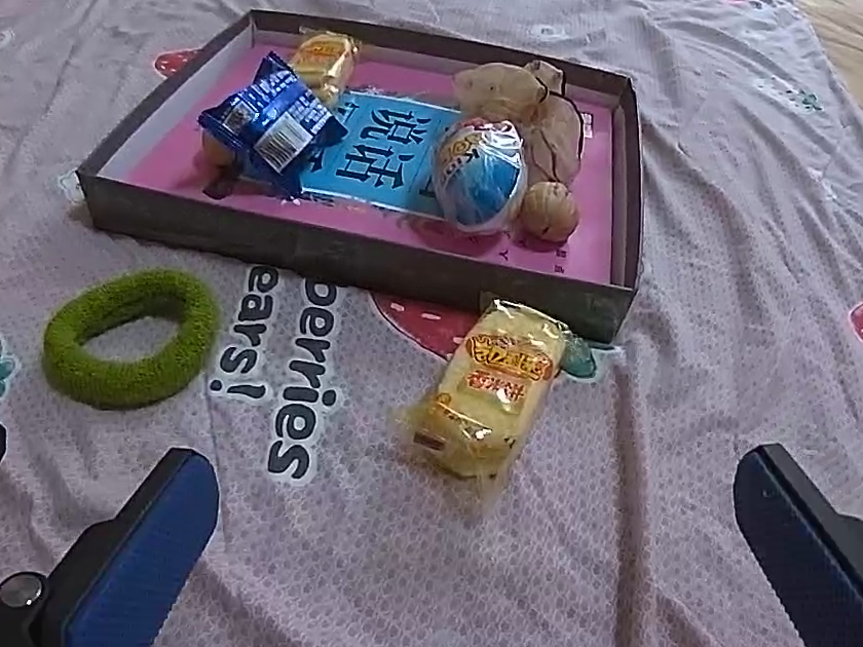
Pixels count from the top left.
Prompt: Judging by depth from the camera, is the blue snack bag located at 271,124 farther or closer than the yellow snack packet located at 472,425?
a) farther b) closer
Response: a

Prompt: For grasp planning: is the width of the yellow snack packet located at 472,425 more than 2 cm?
a) No b) Yes
Response: b

Prompt: Considering only the image's vertical axis, to reach the blue snack bag located at 271,124, which way does the yellow snack packet located at 472,425 need to move?
a) up b) down
Response: a

Prompt: Left or right: which way does the blue snack bag located at 271,124 travel to reach the yellow snack packet located at 472,425 in this shot?
a) right b) left
Response: a

